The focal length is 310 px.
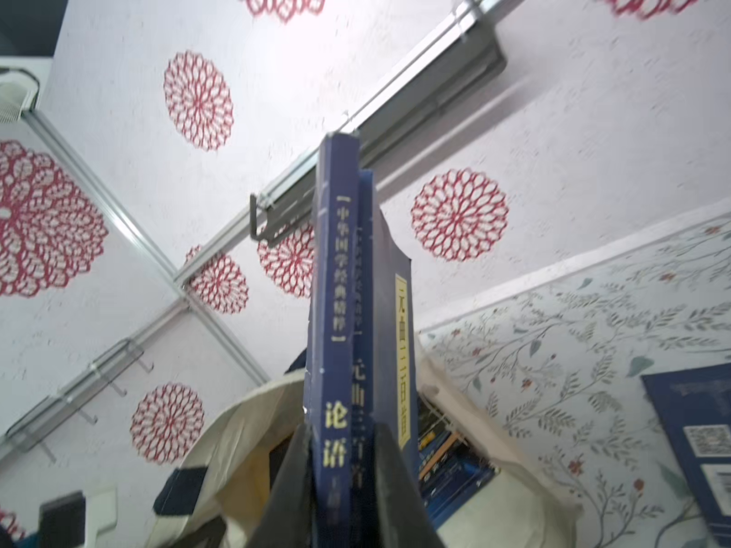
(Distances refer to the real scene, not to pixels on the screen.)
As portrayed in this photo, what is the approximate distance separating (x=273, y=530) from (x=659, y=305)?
20.47 inches

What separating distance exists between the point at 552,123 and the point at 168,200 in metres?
0.823

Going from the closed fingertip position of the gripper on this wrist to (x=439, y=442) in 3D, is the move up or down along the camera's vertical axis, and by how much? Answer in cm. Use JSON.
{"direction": "down", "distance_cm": 13.2}

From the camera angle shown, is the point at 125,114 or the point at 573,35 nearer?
the point at 573,35

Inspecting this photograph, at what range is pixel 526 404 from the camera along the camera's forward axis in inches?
16.12

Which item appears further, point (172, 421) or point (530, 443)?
point (172, 421)

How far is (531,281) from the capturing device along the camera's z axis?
0.590 metres

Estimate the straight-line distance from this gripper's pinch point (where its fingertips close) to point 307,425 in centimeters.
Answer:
2.3

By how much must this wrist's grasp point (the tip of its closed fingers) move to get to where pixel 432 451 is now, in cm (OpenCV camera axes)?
(8.1, 14.0, 26.4)

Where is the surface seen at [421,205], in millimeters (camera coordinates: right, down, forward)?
(105, -124, 598)

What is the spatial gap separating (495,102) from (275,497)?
1.847 feet

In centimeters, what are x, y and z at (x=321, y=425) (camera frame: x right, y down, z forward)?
(-1.0, 3.2, 6.9)

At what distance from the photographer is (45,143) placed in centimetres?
72.0

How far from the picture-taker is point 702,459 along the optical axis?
273mm

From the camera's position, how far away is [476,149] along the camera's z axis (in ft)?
1.731

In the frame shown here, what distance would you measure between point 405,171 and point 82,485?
0.849 m

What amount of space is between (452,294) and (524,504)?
39.4cm

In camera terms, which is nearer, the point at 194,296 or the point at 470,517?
the point at 470,517

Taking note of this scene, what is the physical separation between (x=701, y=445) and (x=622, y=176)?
36.8 centimetres

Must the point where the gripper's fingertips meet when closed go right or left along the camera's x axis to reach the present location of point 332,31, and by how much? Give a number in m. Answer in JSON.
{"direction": "left", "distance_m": 0.049}

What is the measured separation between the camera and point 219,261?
2.614 ft

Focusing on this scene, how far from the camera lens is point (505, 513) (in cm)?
32.4

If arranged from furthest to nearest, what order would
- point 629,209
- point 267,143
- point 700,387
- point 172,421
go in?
point 172,421, point 267,143, point 629,209, point 700,387

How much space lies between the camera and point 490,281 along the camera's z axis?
0.637 metres

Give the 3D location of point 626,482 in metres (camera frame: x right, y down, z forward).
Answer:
(0.233, 0.174, 0.296)

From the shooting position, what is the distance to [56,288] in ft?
2.113

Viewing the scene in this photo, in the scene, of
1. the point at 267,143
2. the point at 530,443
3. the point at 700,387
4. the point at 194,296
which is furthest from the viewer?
the point at 194,296
